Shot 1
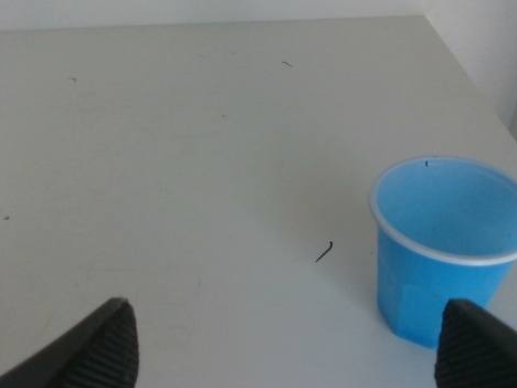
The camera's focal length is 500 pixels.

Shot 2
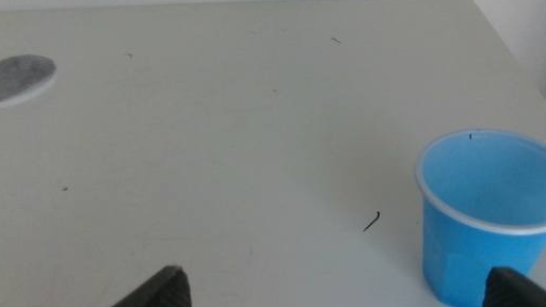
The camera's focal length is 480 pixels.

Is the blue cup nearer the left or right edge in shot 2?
Right.
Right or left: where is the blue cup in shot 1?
Right.
